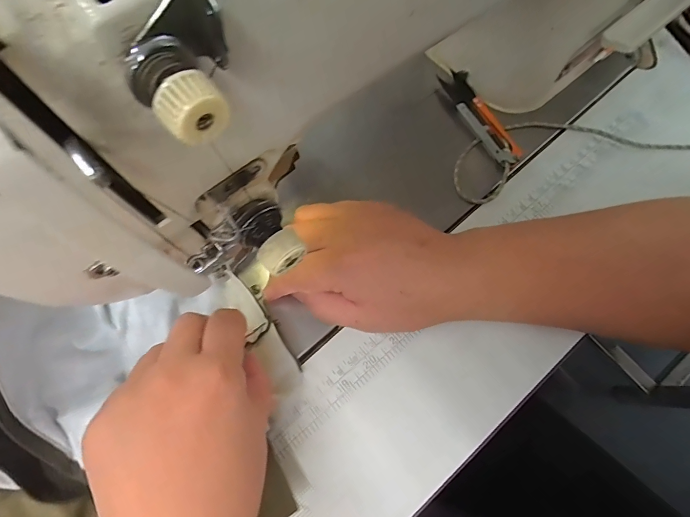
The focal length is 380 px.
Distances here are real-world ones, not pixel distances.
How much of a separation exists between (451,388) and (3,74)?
27.4 centimetres

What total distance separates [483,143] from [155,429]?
300mm

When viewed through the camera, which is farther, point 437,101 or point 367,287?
point 437,101

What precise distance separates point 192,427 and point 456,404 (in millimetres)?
180

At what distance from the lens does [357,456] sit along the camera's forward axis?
25.6 cm

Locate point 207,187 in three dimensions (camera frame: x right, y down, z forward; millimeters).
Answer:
(-50, -26, 139)

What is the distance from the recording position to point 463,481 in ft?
1.29

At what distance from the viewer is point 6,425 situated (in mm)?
220

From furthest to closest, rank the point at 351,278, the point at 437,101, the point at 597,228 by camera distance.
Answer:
the point at 437,101, the point at 597,228, the point at 351,278

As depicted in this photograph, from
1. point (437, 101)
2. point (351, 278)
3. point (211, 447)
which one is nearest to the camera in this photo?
point (211, 447)

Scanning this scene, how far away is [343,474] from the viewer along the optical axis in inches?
9.95

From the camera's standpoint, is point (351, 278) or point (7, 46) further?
point (351, 278)

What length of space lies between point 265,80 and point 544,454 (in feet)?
1.37

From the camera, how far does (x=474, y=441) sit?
10.75 inches

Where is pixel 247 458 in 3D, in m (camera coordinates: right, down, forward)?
(-0.048, 0.098, 0.188)

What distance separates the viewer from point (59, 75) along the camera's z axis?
0.284ft

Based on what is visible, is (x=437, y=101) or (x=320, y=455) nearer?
(x=320, y=455)

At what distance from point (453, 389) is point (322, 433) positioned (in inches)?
3.77

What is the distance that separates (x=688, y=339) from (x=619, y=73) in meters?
0.24

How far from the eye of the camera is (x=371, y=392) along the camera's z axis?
0.878 ft

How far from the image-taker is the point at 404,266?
22.7cm

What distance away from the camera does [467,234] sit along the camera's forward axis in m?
0.26

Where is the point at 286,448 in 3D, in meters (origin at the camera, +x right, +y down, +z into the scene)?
(-0.039, 0.126, 0.255)
